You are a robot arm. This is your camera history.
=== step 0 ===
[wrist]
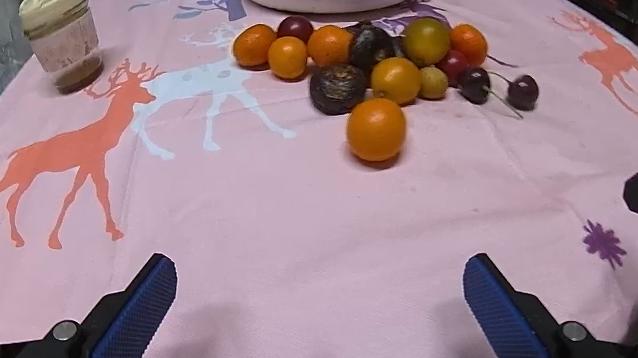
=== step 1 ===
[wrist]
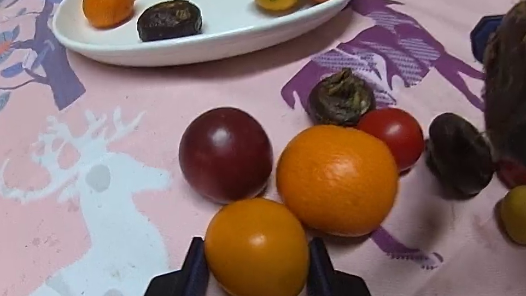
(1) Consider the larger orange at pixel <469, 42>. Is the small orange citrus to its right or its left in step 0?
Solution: Left
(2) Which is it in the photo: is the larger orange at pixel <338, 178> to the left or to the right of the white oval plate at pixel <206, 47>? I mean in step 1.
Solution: Right
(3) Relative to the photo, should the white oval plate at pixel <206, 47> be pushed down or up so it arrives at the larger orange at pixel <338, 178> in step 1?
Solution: Down
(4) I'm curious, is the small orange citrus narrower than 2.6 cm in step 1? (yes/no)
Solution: No
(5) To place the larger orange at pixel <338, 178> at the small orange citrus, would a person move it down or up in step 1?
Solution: Down
